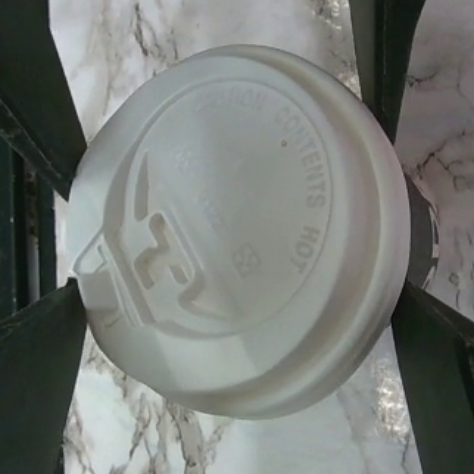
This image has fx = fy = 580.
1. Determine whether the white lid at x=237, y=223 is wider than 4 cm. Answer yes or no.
yes
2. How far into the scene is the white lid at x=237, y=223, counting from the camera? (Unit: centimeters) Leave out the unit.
13
